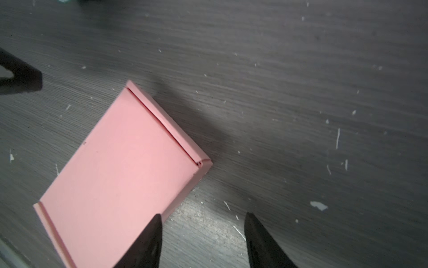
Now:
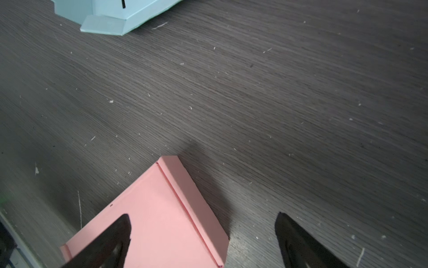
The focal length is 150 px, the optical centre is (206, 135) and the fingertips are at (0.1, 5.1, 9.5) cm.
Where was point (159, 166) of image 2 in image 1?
[129, 89]
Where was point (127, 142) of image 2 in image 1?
[102, 100]
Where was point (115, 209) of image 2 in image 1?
[89, 146]
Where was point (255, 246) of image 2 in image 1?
[239, 161]
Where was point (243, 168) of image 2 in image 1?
[215, 91]
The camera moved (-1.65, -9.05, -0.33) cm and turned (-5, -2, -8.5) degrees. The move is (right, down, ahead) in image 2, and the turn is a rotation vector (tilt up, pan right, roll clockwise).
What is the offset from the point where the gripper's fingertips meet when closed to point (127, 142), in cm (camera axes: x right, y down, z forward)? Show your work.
Same point in image 1: (102, 100)
Lens distortion: small
Without the rotation = (102, 100) rotated by (5, 2, 8.5) degrees = (114, 72)
Shift in y = 72 - 142 = -70 px
Pixels from centre = 72 - 135 = -63 px
Depth = (focal length · move down - pixels from centre · move ahead) / shift = (150 · (-9.05) - (-63) · (-0.33)) / (-70) = (-1357.5 - 20.79) / (-70) = -1378.29 / (-70) = 19.7 cm
Right of the camera = (x - centre x) · depth / focal length = (127 - 206) · 19.7 / 150 = -10.4 cm
Down from the camera = (y - centre y) · depth / focal length = (142 - 135) · 19.7 / 150 = 0.9 cm
From the fingertips = (right, down, depth) - fingertips = (-10.4, 0.9, 19.7) - (0.1, 5.1, 9.5) = (-10.5, -4.2, 10.2) cm
Would closing now pinch that exact spot? no
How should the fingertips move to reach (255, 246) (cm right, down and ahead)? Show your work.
Same point in image 1: (239, 161)
Lens distortion: small
Without the rotation = (239, 161) rotated by (5, 2, 8.5) degrees = (241, 153)
Shift in y = 153 - 246 = -93 px
Pixels from centre = 153 - 135 = 18 px
Depth = (focal length · move down - pixels from centre · move ahead) / shift = (150 · (-9.05) - 18 · (-0.33)) / (-93) = (-1357.5 - (-5.94)) / (-93) = -1351.56 / (-93) = 14.5 cm
Right of the camera ≈ 4.8 cm
Down from the camera ≈ 10.1 cm
From the fingertips = (right, down, depth) - fingertips = (4.8, 10.1, 14.5) - (0.1, 5.1, 9.5) = (4.7, 5.0, 5.0) cm
Would closing now pinch that exact spot? no
